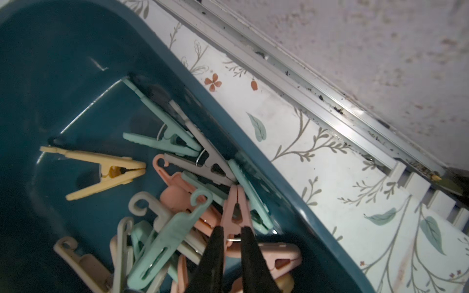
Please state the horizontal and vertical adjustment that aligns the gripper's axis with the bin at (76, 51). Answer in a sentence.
The sideways and vertical offset from the gripper's axis to the bin at (76, 51) is 3.9 in left and 3.6 in up.
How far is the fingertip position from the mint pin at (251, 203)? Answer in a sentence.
Measured at the fingertips, my distance to the mint pin at (251, 203) is 1.3 in.
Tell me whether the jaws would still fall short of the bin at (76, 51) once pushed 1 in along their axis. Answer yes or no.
yes
